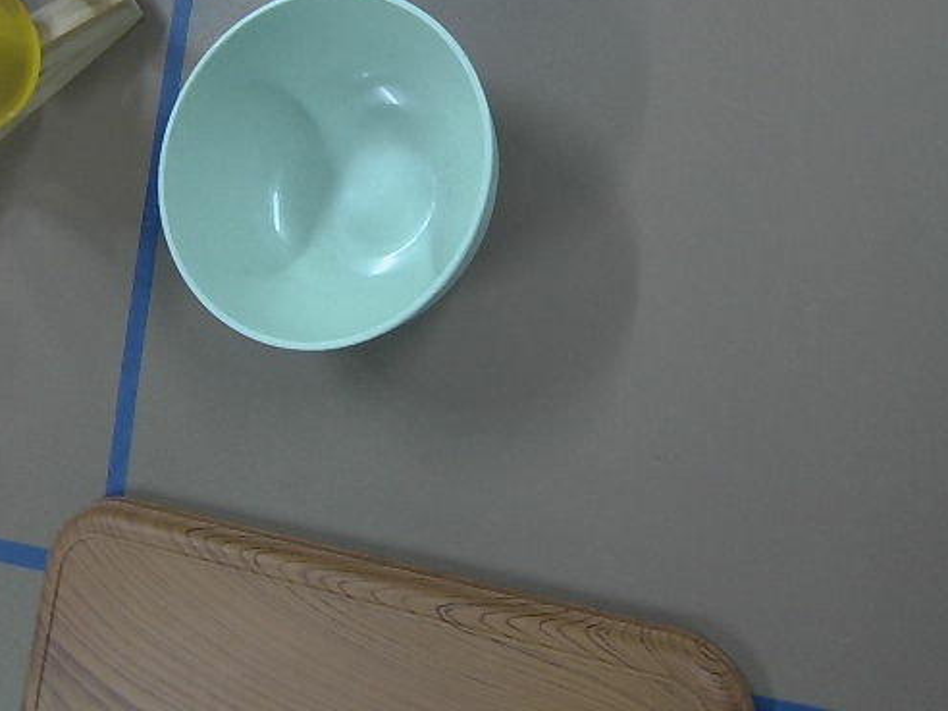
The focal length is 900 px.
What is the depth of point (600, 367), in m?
0.343
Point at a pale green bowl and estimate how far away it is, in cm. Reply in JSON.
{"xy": [328, 157], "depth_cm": 38.2}
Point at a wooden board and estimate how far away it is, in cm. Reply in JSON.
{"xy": [170, 609], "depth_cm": 36.7}
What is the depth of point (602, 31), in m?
0.362
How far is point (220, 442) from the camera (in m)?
0.384
